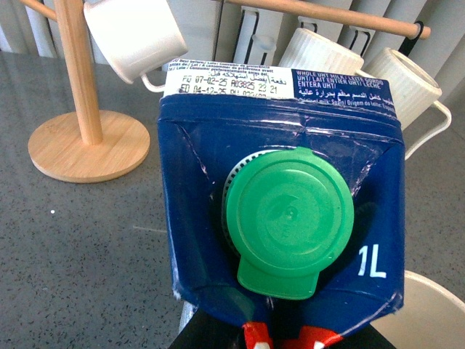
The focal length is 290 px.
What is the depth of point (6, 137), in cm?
32.6
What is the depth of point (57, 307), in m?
0.207
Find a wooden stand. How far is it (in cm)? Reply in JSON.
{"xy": [79, 109], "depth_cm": 29.5}
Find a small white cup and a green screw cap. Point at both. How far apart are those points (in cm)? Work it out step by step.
Small white cup: pixel (134, 33), depth ~ 23.8 cm
Green screw cap: pixel (287, 217), depth ~ 6.7 cm
Difference in the image plane ~ 16.0 cm
Depth difference = 23.8 - 6.7 = 17.1 cm
Distance = sqrt(difference in the image plane**2 + depth difference**2) = sqrt(16.0**2 + 17.1**2) = 23.4 cm
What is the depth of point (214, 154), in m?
0.074
